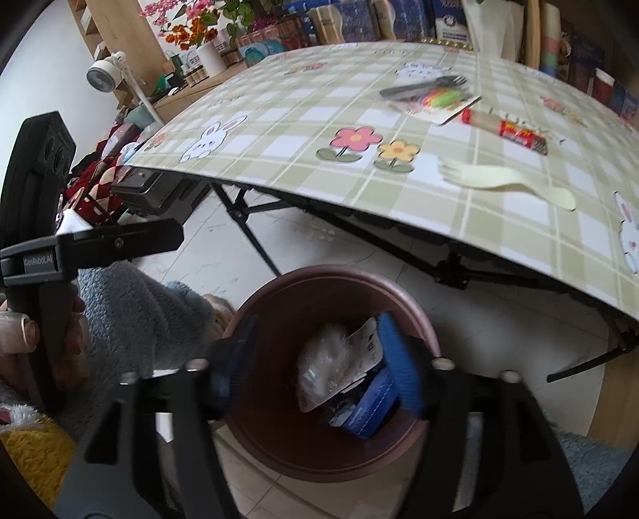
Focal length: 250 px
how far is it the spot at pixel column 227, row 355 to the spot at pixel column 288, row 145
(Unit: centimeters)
18.2 cm or so.
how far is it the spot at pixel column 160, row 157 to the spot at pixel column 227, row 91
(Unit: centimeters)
23.5 cm or so.
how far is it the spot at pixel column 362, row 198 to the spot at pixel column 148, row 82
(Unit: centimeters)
192.3 cm or so.
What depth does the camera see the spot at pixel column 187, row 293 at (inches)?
The spot at pixel column 187, row 293 sits about 18.1 in away.
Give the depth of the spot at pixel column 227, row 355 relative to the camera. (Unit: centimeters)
7.9 cm or so.
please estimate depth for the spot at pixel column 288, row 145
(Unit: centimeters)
Depth: 20.2 cm.
